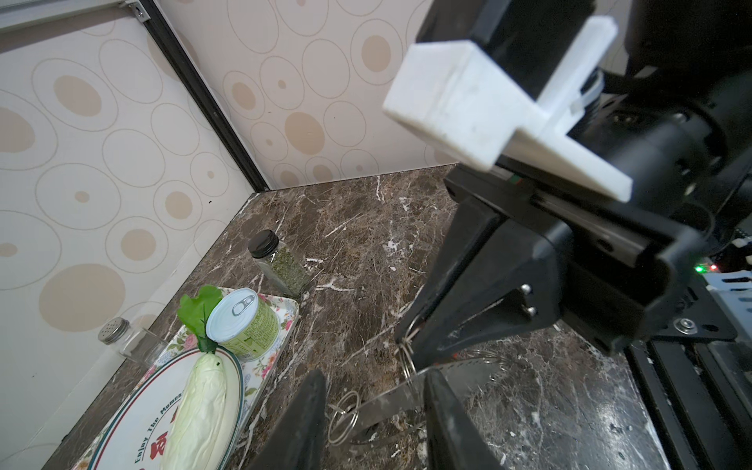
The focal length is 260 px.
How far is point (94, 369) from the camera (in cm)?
44.2
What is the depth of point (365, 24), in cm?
48.0
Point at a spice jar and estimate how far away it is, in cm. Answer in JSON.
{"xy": [280, 265], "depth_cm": 39.0}
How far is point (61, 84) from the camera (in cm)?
42.4
